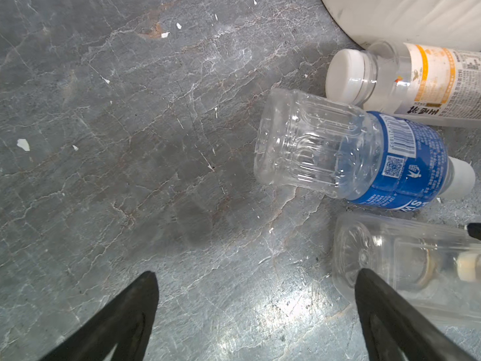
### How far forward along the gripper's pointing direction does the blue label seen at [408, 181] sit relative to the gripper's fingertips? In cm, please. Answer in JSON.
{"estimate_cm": 5.5}

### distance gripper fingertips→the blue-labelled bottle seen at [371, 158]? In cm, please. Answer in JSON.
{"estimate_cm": 9.6}

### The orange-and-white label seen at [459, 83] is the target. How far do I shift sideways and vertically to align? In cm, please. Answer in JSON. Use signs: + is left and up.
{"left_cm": -14.7, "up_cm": 6.2}

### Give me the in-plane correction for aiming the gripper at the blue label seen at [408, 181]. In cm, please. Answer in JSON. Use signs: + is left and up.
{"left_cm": -9.5, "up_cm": 1.5}

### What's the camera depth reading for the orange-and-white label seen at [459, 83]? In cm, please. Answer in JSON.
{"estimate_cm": 15.9}

